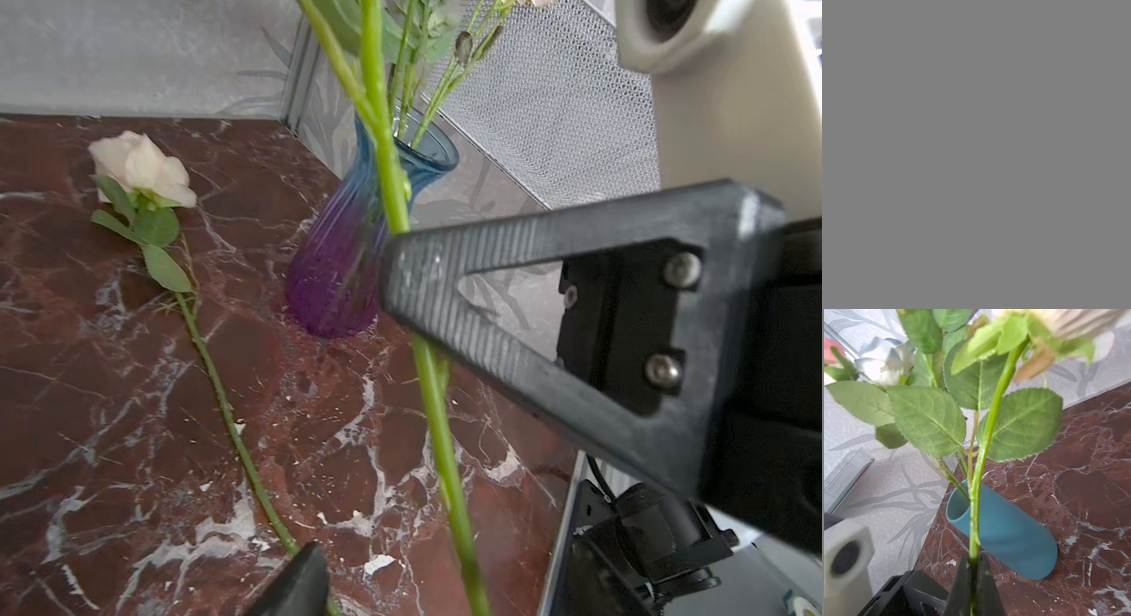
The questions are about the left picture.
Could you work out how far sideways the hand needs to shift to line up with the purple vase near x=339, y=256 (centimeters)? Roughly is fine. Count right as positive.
-10
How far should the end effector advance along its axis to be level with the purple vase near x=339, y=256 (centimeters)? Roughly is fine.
32
